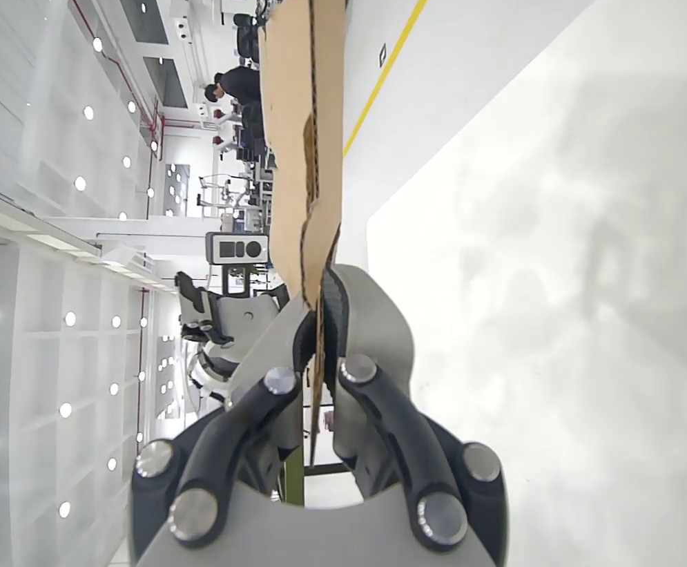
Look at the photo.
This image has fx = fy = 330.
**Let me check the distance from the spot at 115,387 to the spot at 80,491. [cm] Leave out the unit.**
180.2

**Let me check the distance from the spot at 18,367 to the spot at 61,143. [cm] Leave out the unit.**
323.7

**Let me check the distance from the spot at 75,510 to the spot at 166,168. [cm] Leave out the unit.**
631.6

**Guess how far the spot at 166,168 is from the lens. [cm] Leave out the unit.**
665.0

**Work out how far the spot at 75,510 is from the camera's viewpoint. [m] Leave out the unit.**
4.586

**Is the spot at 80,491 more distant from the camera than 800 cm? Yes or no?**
No.

